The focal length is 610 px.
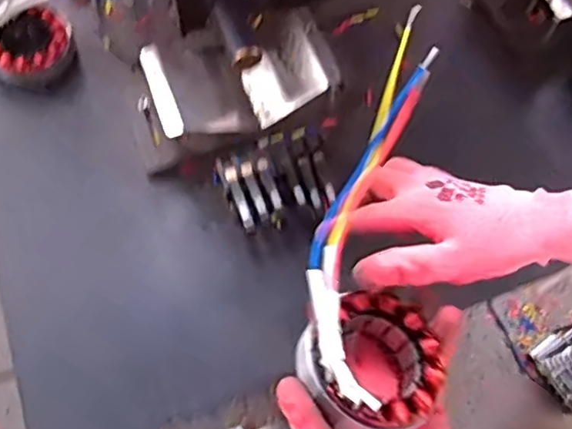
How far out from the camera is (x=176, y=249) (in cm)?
66.0

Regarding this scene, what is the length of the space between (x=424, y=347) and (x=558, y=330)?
1104 mm

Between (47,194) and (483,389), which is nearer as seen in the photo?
(47,194)

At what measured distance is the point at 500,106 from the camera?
68.5 centimetres

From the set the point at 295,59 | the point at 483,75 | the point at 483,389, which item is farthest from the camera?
the point at 483,389

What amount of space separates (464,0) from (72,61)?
460 millimetres

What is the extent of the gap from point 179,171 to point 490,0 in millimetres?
425

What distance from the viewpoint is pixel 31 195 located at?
63.3 centimetres

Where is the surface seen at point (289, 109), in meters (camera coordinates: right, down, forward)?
(0.004, -0.106, 0.620)

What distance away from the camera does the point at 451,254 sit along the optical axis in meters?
0.37

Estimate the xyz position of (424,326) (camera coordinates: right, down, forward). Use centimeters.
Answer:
(8.8, 7.1, 38.8)

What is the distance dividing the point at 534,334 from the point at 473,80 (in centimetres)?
84.9

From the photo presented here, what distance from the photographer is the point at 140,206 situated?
660mm

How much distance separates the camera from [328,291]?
1.188 ft

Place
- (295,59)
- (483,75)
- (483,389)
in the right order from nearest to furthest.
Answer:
(295,59) → (483,75) → (483,389)

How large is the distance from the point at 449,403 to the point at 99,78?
1.00 metres

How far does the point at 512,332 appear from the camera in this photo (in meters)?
1.35

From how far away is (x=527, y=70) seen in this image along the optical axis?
70.6 cm

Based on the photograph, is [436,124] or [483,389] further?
[483,389]

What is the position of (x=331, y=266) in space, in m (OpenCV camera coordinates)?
(0.028, 0.032, 0.372)

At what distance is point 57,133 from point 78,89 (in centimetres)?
5.7

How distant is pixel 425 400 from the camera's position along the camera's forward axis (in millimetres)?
361
